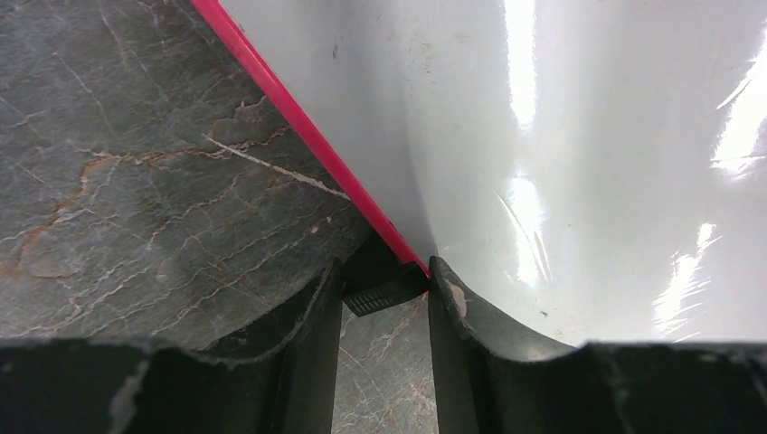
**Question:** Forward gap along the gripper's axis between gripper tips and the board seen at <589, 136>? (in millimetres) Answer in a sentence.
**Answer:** Moving straight along its axis, the tool tip reaches the level of the board seen at <589, 136> after 45 mm.

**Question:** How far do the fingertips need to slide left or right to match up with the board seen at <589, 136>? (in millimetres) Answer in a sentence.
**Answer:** The lateral offset of the board seen at <589, 136> from the gripper fingertips is 83 mm right.

